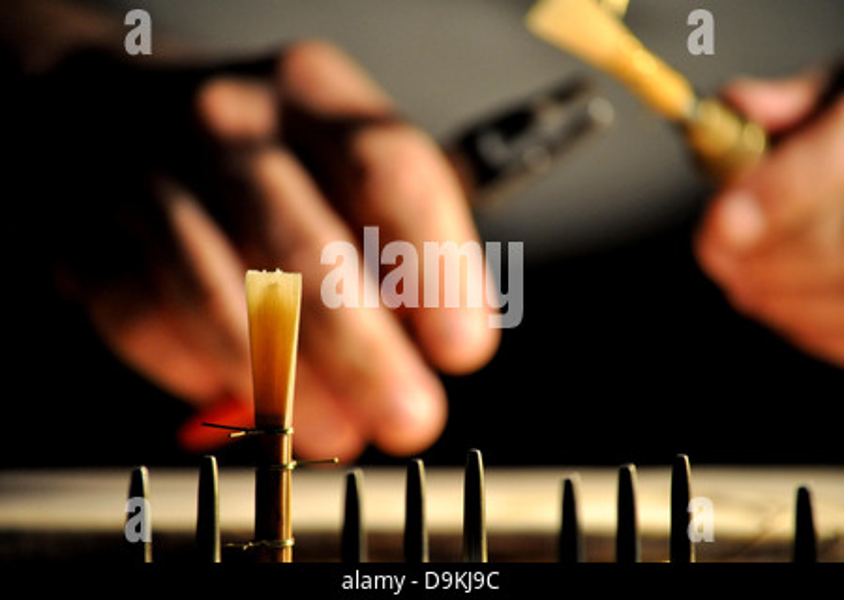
camera distance difference the surface at (92,188) vs the metal pin at pixel (473,510) (inches) = 3.6
the surface at (631,162) depth (inches) = 13.9
the surface at (693,242) camera depth (inches) = 14.0
depth at the surface at (14,68) (inches) = 13.7
Euclidean the metal pin at pixel (473,510)–the surface at (631,162) (inches) = 5.3
